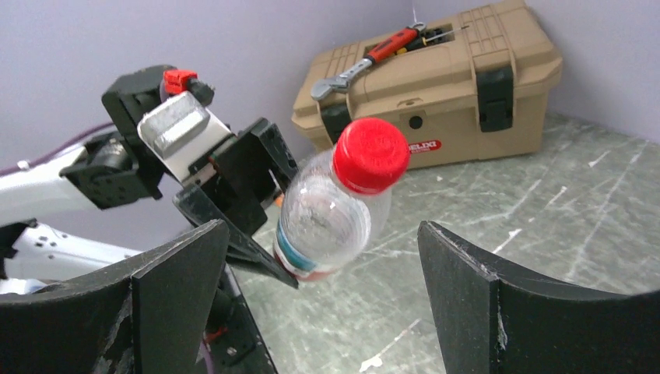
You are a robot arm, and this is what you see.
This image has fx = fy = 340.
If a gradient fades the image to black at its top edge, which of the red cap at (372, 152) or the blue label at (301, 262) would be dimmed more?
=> the red cap
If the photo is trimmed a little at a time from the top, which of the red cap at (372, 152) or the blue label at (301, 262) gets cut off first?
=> the red cap
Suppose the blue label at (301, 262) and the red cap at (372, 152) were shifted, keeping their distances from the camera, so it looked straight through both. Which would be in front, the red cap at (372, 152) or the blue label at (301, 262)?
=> the red cap
